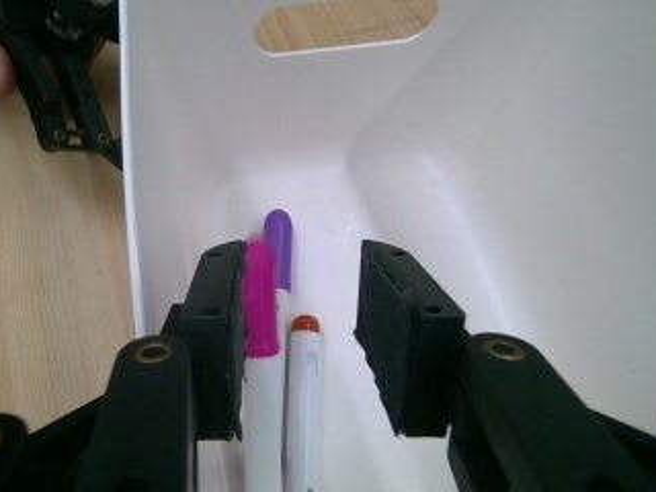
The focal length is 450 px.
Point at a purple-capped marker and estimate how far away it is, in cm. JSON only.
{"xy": [277, 247], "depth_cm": 24.2}
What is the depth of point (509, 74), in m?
0.210
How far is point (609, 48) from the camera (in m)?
0.168
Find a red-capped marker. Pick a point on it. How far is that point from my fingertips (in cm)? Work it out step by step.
Where the fingertips would meet: pixel (301, 271), depth ≈ 11.2 cm
Red-capped marker: pixel (304, 390), depth ≈ 21.1 cm
Forward = object depth − fingertip depth = 21.1 − 11.2 = 9.9 cm
Right of the fingertips ≈ 0.9 cm
Down from the fingertips ≈ 6.2 cm
Total distance = √(forward² + right² + down²) = √(9.9² + 0.9² + 6.2²) = 11.7 cm
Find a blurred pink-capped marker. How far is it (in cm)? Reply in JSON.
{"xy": [261, 308], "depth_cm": 21.6}
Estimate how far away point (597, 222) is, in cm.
19.0
